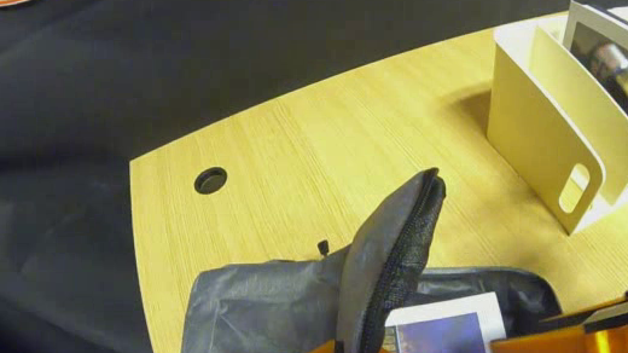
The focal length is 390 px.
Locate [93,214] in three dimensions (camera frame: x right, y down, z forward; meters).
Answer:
(-0.461, 0.084, 0.709)

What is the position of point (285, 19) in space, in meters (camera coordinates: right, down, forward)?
(-0.050, -0.291, 0.585)

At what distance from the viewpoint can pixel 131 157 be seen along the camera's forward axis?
26.69 inches

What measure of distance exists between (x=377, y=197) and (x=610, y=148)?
1.096ft

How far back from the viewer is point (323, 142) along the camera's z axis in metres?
0.621

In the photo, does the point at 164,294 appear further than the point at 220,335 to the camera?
Yes

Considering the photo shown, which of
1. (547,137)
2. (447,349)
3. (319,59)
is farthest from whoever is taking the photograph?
(319,59)

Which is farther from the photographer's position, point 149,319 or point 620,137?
point 149,319

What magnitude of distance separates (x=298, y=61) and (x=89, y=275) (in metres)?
0.656

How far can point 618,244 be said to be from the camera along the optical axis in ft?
1.301

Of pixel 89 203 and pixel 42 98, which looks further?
pixel 89 203

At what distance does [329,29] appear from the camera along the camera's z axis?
2.086ft

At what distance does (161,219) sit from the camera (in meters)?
0.572

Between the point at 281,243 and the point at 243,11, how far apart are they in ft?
1.309

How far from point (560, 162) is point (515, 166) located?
0.113 meters

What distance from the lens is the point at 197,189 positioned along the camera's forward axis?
0.601 meters

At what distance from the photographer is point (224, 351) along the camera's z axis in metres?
0.368

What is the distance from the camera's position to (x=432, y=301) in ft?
1.206

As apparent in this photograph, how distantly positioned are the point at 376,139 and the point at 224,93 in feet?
0.932

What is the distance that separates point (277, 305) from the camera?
0.394m

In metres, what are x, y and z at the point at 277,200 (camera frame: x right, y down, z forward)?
(-0.054, 0.038, 0.555)

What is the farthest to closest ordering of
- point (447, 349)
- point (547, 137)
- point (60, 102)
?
point (60, 102) → point (547, 137) → point (447, 349)

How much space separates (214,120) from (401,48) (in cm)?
40.7
